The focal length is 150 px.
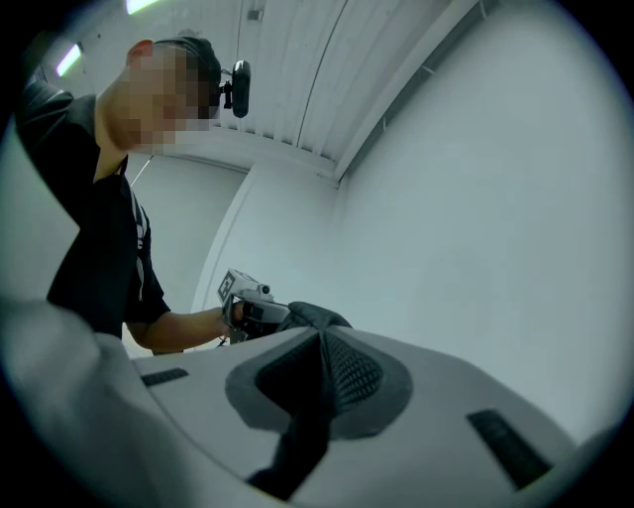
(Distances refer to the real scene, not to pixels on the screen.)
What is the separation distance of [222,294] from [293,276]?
106.7 centimetres

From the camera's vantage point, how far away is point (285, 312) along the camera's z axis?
0.21 meters

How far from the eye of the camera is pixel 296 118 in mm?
1193

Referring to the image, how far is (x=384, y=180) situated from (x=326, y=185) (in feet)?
3.06

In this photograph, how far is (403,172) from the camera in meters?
0.68

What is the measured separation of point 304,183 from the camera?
1576 mm

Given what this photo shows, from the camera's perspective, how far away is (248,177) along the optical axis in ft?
4.55

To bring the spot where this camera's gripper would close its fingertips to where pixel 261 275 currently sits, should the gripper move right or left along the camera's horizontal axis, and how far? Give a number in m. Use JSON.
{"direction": "left", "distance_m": 0.507}

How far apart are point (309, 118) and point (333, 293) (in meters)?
1.64

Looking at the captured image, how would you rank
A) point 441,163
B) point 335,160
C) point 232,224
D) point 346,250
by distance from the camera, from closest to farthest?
point 441,163 < point 346,250 < point 232,224 < point 335,160

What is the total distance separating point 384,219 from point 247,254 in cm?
113.0

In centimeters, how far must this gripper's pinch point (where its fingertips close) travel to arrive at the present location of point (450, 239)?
49.7

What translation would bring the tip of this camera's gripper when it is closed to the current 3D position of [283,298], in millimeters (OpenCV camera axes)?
(-312, 330, 1160)

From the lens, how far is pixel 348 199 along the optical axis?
144.6 centimetres

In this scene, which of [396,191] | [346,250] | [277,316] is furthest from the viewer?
[346,250]

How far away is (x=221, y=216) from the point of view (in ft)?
4.75

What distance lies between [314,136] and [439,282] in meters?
1.74

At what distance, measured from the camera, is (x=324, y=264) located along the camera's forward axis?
139.9 cm

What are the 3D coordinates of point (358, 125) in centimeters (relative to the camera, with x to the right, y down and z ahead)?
(36.4, -123.2, 113.9)

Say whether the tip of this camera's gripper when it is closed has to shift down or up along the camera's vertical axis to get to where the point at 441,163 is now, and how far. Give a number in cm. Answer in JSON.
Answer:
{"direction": "up", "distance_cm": 42.3}

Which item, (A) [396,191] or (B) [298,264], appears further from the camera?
(B) [298,264]

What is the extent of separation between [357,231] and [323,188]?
0.88 metres

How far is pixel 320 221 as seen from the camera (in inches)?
59.91

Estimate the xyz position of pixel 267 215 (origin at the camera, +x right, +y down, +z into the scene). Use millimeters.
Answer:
(-505, -378, 1381)

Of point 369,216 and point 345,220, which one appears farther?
point 345,220

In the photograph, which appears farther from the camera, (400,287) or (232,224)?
(232,224)

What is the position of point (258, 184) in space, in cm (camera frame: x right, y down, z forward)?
(-64.8, -73.9, 141.2)
